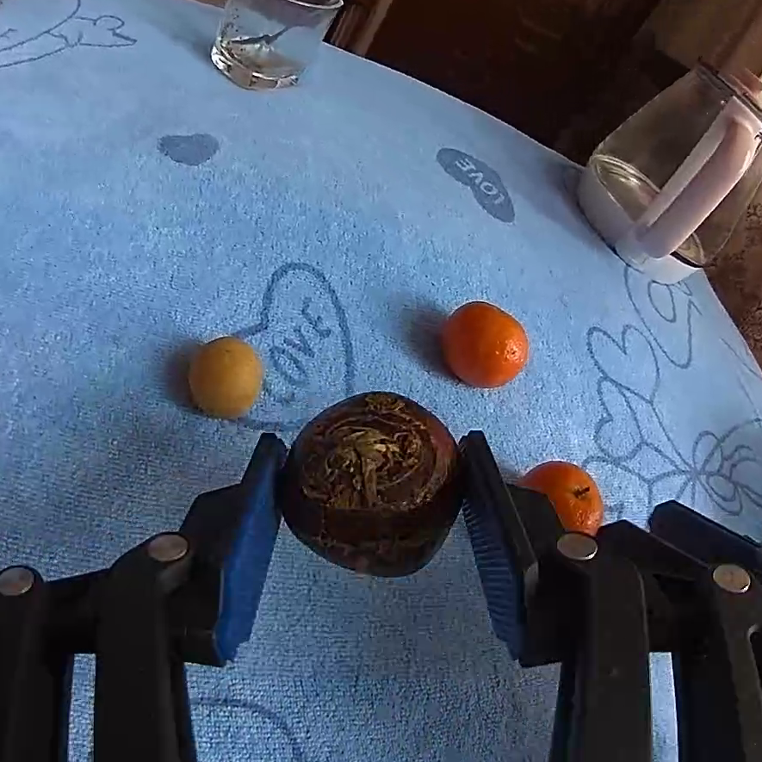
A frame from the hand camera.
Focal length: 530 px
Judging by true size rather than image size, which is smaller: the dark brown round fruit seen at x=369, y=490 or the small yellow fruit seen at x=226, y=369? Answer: small yellow fruit
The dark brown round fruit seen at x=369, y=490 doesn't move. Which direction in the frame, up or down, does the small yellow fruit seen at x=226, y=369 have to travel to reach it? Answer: down
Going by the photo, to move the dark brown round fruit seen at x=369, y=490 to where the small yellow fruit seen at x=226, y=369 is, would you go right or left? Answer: left
